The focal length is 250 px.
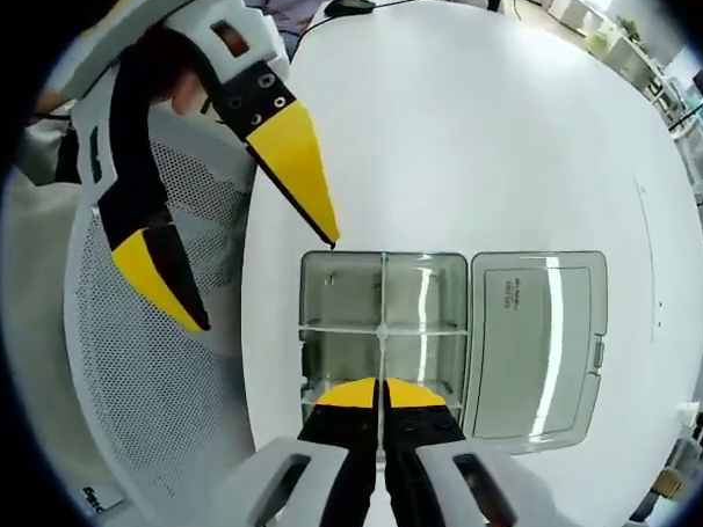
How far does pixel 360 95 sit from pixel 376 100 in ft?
0.07

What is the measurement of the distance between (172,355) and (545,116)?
531 millimetres

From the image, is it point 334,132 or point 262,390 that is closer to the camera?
point 262,390

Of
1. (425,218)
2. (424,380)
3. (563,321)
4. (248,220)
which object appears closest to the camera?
(563,321)

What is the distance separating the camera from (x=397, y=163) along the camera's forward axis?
223mm

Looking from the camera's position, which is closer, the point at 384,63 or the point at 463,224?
the point at 463,224

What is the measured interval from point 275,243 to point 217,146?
0.13 meters

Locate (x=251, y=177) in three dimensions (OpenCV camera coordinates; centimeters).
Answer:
(-11.8, -10.0, 25.6)

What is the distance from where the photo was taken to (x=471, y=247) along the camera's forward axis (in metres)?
0.20

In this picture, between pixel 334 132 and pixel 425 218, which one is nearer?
pixel 425 218

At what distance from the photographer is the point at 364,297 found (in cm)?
20.6

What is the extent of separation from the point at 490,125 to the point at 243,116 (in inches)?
10.79

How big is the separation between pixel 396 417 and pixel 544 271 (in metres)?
0.15

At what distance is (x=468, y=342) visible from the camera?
0.481ft

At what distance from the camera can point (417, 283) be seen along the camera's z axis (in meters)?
0.20

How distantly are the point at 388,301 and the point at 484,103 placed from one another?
10.59 inches

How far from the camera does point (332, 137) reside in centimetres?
23.8

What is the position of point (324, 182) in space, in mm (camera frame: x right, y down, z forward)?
(-9, -25, 72)

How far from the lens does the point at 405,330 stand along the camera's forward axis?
0.635 feet

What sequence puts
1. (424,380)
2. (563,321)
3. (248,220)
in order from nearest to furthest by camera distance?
(563,321) < (424,380) < (248,220)

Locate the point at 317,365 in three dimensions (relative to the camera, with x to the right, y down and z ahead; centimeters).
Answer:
(-2.9, 8.2, 18.4)

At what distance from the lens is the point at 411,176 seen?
22.0 cm

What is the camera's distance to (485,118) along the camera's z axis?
8.67 inches
